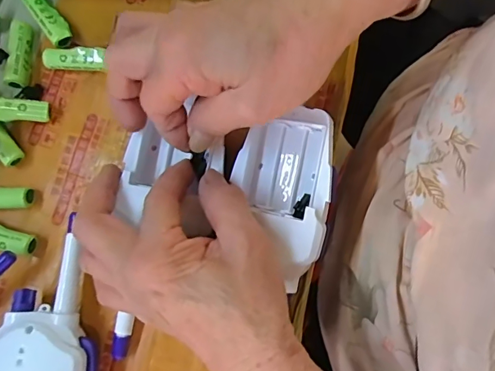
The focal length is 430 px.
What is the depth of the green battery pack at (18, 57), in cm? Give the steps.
Opposite edges: (23, 21), (15, 87)
Actual span ≈ 4.8 cm
Span in pixels = √((23 − 15)² + (87 − 21)²) = 66 px
Distance from the camera = focal length × actual span / span in pixels = 430 × 4.8 / 66 = 31.3 cm
